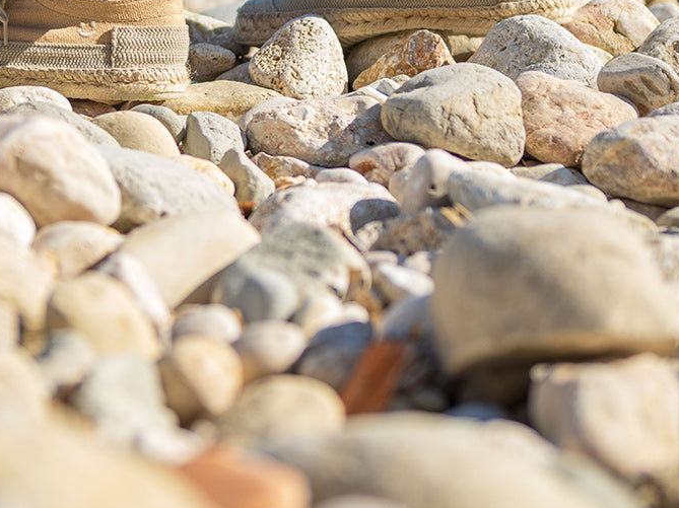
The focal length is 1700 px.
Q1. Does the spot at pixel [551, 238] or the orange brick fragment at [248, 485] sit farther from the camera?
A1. the spot at pixel [551, 238]

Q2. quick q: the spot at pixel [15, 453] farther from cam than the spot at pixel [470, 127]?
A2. no

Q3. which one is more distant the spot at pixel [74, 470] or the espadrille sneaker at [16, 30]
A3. the espadrille sneaker at [16, 30]

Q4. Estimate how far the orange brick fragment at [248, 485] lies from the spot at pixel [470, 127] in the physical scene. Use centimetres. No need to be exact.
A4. 47 cm

